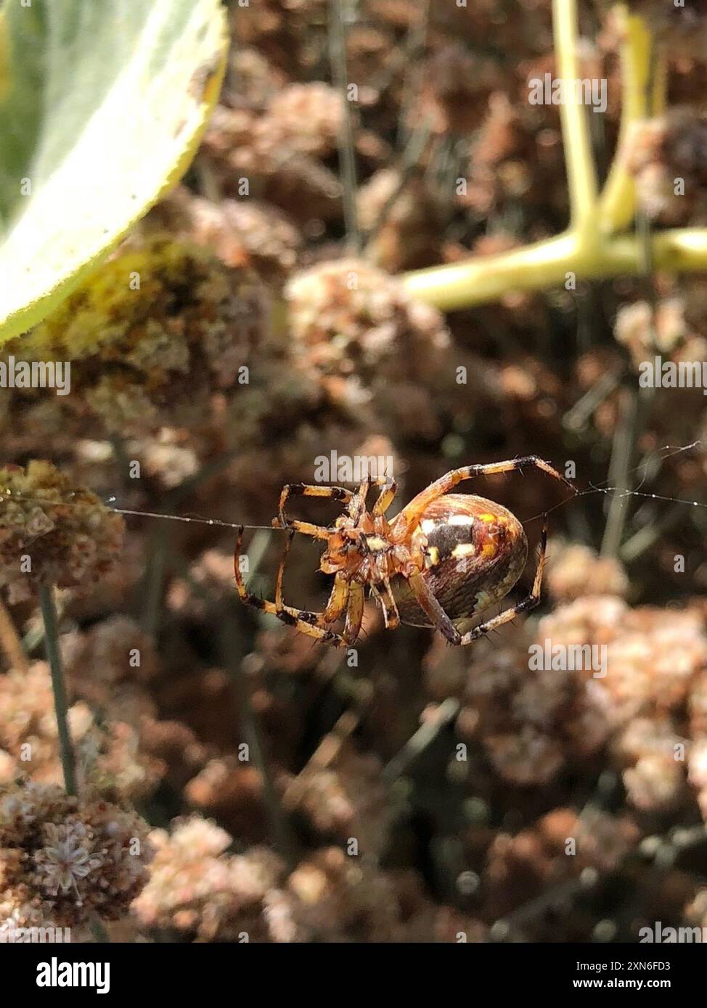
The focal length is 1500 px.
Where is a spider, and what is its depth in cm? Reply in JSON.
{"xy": [412, 558], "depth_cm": 12.5}
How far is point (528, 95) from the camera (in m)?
0.17
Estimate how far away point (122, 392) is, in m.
0.11
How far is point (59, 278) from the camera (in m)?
0.10
